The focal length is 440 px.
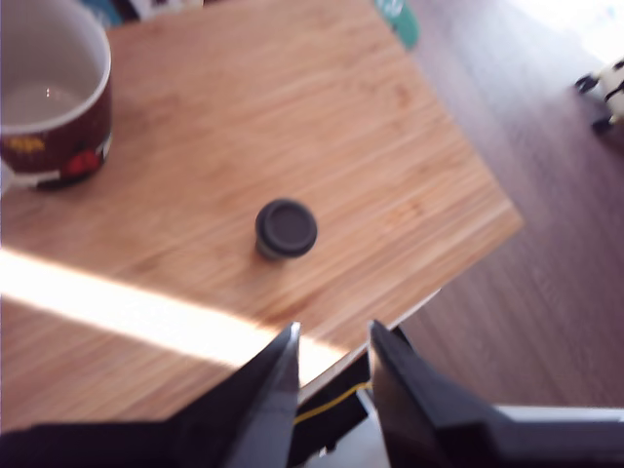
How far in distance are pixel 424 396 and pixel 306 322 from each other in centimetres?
20.6

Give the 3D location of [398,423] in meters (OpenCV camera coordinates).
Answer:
(0.018, 0.042, 0.097)

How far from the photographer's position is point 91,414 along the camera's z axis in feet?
0.78

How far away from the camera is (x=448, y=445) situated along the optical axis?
0.07 meters

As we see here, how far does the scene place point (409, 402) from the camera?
8.6 cm

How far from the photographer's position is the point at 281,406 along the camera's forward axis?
0.10 meters

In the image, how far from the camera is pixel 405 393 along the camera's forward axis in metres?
0.09

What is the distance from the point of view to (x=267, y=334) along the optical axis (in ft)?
0.91

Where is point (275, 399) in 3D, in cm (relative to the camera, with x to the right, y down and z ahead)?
(-0.9, 3.7, 9.8)

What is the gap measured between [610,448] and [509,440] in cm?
1.2

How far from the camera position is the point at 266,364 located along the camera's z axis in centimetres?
10.3

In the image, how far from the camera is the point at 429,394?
0.09 m
